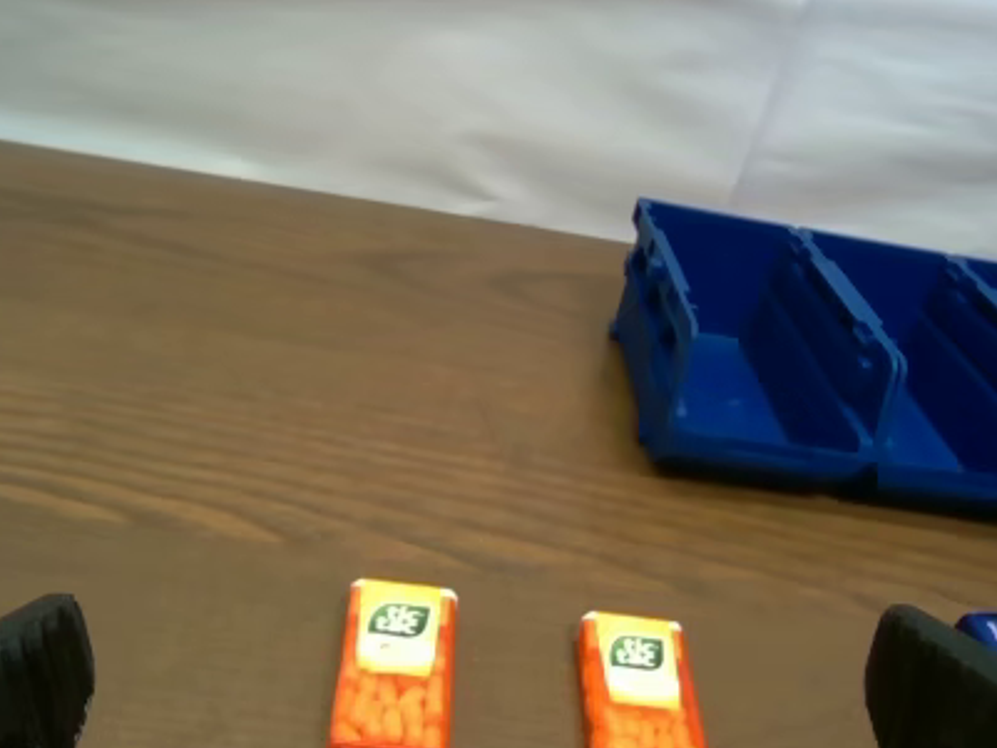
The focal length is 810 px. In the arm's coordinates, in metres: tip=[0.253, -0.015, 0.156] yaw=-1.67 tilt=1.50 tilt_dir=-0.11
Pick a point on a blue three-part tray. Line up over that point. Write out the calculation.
Blue three-part tray: at (903, 374)
Spot straight below the gripper: below the picture
Error right in the picture ~ 0.200 m
Error up in the picture ~ 0.252 m
Picture right, in the arm's axes = (cos(yaw), sin(yaw)) = (cos(-1.67), sin(-1.67)) = (-0.099, -0.995)
Picture up, in the arm's axes = (-sin(yaw), cos(yaw)) = (0.995, -0.099)
Move = error right * picture right + error up * picture up = 0.200 * (-0.099, -0.995) + 0.252 * (0.995, -0.099) = (0.231, -0.224) m
Target = tip + move = (0.253, -0.015) + (0.231, -0.224) = (0.484, -0.239) m
Distance to move = sqrt(0.231**2 + (-0.224)**2) = 0.322 m
Lined up before moving (within 0.02 m)? 0.322 >= 0.02, so no
